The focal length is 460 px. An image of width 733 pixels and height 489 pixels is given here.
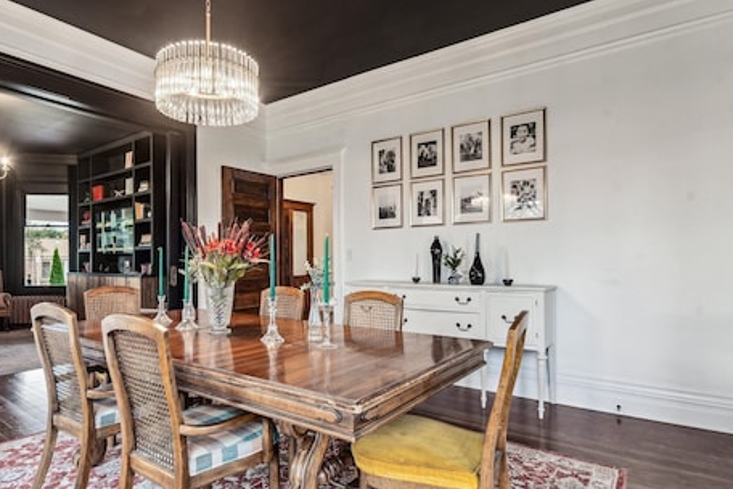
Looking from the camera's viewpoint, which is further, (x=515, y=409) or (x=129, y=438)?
(x=515, y=409)

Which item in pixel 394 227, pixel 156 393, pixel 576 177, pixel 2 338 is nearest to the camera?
pixel 156 393

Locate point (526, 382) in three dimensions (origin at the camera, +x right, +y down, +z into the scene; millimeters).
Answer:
(1229, 1079, 3810)

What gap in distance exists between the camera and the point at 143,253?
17.5 feet

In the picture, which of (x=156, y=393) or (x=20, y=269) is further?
(x=20, y=269)

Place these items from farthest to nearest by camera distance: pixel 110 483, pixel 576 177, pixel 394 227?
pixel 394 227
pixel 576 177
pixel 110 483

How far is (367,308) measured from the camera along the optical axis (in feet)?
9.13

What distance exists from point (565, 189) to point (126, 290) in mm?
3291

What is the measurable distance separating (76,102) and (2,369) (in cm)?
285

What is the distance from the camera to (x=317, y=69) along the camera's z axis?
4.39 m

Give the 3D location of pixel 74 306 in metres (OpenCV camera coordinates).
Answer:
(-4.07, 0.86, 5.97)

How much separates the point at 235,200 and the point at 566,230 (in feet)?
10.5

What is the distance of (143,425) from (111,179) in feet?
18.3

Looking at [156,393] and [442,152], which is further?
[442,152]

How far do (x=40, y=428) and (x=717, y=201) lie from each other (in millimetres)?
4636

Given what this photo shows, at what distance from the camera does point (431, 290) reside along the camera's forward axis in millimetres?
3771

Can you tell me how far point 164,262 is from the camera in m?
4.50

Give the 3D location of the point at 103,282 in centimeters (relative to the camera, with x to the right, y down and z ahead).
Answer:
(-333, 48, 546)

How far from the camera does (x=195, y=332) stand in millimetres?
2291

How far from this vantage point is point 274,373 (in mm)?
1513

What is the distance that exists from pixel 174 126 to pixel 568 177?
3544mm

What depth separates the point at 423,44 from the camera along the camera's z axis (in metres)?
3.97

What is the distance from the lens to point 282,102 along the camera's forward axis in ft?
17.1
